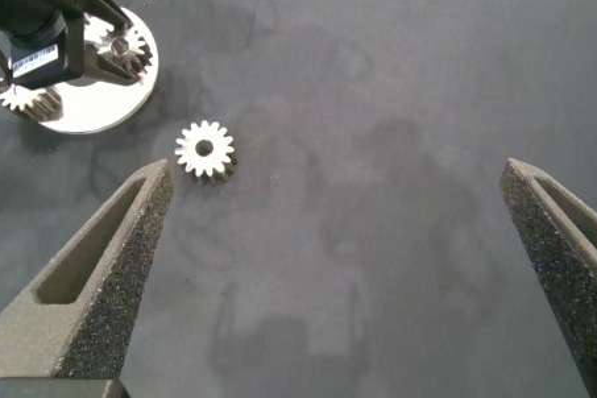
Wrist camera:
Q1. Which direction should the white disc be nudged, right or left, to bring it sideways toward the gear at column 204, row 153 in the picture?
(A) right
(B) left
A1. A

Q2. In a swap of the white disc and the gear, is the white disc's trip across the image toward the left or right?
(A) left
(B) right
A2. B

